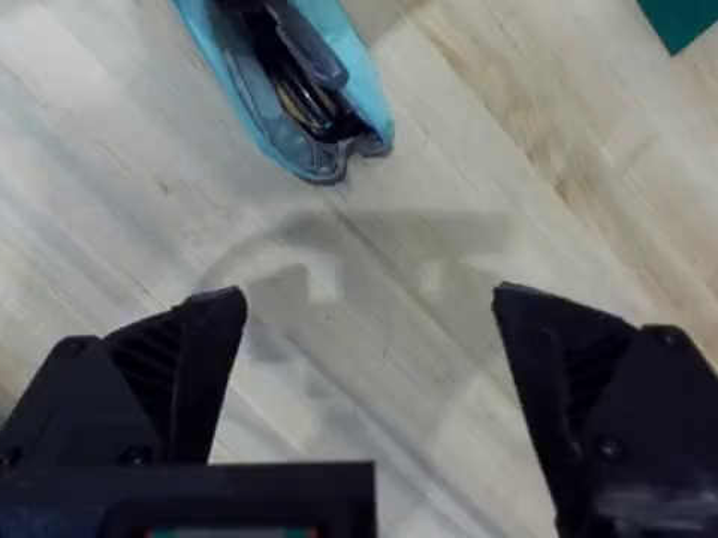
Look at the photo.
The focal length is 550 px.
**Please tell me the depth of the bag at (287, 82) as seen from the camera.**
approximately 35.0 cm

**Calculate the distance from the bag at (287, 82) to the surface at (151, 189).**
approximately 12.5 cm

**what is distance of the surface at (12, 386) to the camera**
approximately 39.6 cm

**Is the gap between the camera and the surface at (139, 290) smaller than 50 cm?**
yes

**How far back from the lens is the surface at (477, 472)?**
approximately 44.3 cm

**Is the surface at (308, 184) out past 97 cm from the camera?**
no

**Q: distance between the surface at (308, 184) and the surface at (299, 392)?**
approximately 15.7 cm

